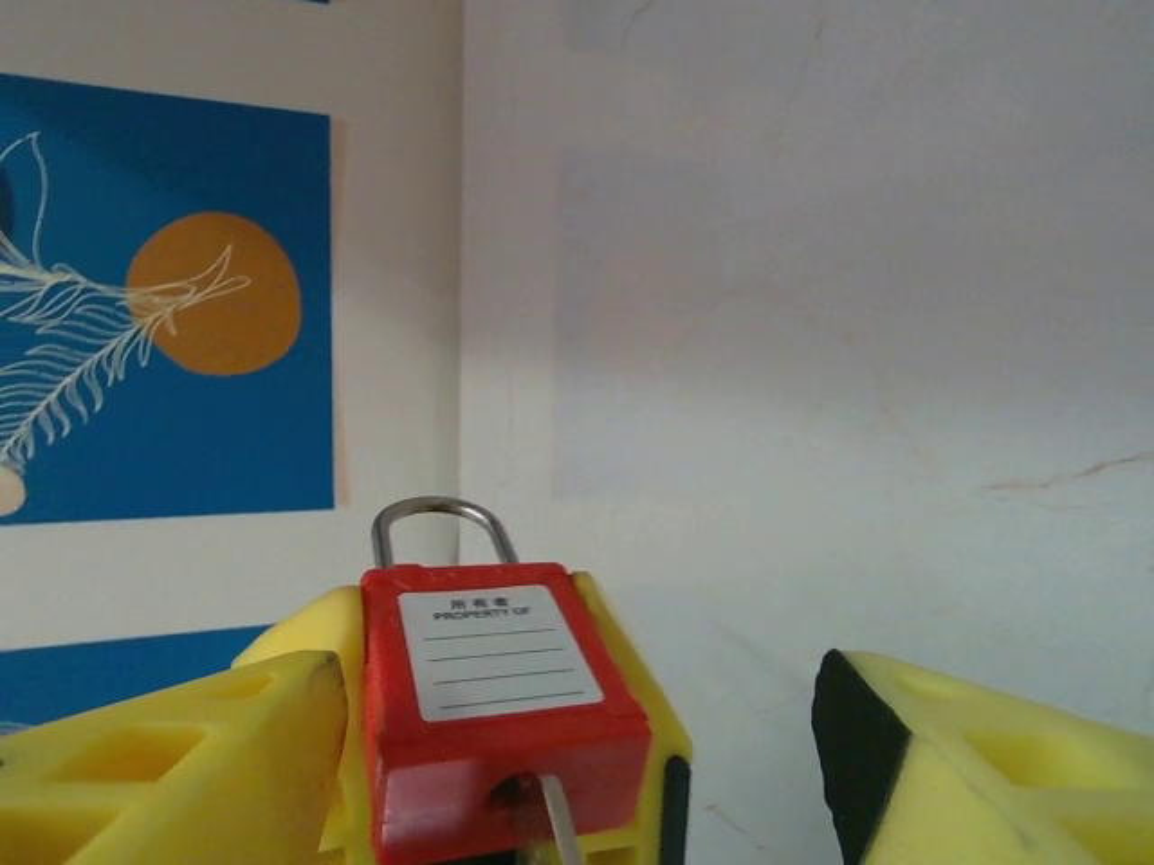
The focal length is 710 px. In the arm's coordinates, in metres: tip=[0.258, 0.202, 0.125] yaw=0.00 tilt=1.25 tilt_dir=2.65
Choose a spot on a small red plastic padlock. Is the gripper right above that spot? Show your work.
Small red plastic padlock: at (494, 685)
Where the gripper would land: (1145, 610)
Error right in the image ≈ -0.013 m
Error up in the image ≈ -0.003 m
Image right, in the arm's axes = (cos(yaw), sin(yaw)) = (cos(0.00), sin(0.00)) = (1.000, 0.000)
Image up, in the arm's axes = (-sin(yaw), cos(yaw)) = (0.000, 1.000)
Move = error right × image right + error up × image up = -0.013 × (1.000, 0.000) + (-0.003) × (0.000, 1.000) = (-0.013, -0.003) m
New position = tip + move = (0.258, 0.202) + (-0.013, -0.003) = (0.245, 0.199) m
Distance to move = √((-0.013)² + (-0.003)²) = 0.013 m
Lined up (within 0.02 m)? 0.013 < 0.02, so yes
